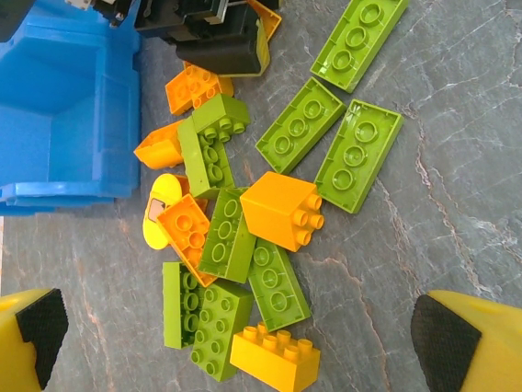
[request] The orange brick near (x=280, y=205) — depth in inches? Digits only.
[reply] 8.5
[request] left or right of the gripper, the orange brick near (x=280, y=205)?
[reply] right
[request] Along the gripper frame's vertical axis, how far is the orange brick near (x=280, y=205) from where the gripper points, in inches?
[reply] 1.6 down
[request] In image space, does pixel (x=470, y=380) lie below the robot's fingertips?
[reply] yes
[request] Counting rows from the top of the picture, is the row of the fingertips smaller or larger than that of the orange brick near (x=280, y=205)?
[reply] larger
